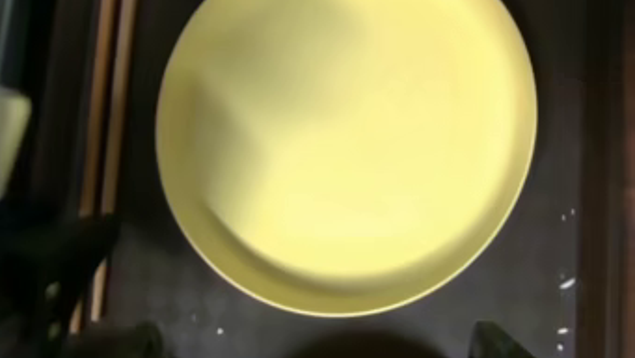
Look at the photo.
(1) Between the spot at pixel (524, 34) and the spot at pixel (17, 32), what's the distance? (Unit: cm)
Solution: Around 28 cm, point to point.
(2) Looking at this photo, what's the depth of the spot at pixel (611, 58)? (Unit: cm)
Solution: It's about 27 cm away.
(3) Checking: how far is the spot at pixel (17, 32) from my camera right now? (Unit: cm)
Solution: Roughly 34 cm.
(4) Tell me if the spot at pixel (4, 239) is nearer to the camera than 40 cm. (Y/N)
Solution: Y
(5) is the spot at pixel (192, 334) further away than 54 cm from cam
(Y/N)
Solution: N
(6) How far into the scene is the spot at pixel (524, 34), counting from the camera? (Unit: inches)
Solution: Somewhere near 11 in.
